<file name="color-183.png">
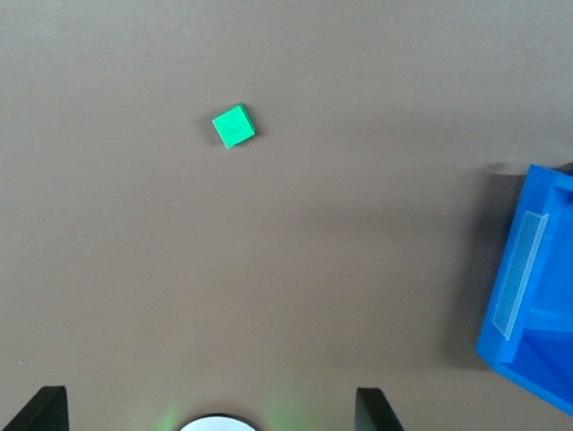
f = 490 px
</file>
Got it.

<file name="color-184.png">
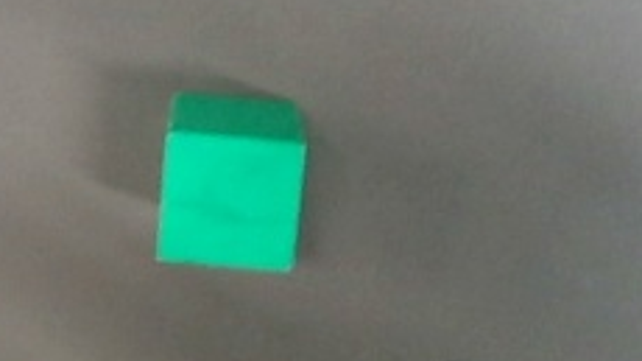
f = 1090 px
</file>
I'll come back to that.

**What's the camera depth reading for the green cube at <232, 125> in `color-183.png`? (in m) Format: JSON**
{"value_m": 0.532}

